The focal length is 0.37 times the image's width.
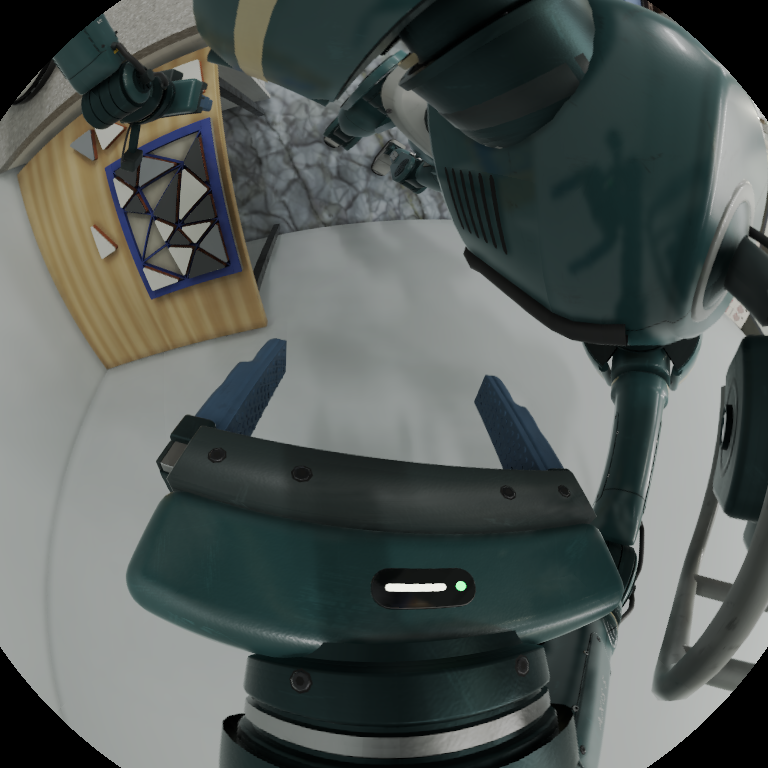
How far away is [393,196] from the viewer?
1172 mm

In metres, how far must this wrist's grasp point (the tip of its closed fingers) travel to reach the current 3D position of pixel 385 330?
0.491

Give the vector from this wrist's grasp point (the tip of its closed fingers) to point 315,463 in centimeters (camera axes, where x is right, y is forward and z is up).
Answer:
(-1.7, -9.2, -2.4)

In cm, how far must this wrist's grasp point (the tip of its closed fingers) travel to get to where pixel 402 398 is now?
34.8

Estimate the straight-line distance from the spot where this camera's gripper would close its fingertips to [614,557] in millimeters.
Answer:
257

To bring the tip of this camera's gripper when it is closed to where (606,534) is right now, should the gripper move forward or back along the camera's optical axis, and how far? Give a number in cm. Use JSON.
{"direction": "forward", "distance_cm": 2.5}

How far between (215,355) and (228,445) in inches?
25.54

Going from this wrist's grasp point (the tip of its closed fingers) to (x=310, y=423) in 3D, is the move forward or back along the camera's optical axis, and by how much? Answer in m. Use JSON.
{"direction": "forward", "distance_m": 0.310}

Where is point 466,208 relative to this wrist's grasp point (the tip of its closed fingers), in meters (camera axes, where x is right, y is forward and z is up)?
(0.058, 0.016, 0.120)

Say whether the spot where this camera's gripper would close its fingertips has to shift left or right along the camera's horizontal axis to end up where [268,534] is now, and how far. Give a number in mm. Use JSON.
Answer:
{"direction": "left", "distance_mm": 22}

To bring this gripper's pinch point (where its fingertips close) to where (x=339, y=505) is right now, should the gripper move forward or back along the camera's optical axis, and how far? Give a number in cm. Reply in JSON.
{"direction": "back", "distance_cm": 10.0}

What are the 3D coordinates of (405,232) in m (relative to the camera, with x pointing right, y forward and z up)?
(0.096, 1.124, 0.675)

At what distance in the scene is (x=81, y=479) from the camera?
0.337m

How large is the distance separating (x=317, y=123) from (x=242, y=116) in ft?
1.127

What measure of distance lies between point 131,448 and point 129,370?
0.304 meters

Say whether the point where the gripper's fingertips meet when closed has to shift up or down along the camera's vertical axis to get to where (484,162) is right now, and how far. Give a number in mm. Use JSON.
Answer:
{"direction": "up", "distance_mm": 118}

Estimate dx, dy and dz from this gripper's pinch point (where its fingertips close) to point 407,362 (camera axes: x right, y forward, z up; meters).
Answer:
(0.046, 0.407, 0.037)

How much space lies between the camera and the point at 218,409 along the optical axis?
0.278ft

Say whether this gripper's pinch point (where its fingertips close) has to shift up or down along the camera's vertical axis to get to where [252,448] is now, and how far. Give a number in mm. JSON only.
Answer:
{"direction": "down", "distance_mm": 21}

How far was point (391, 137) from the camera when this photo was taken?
0.938m
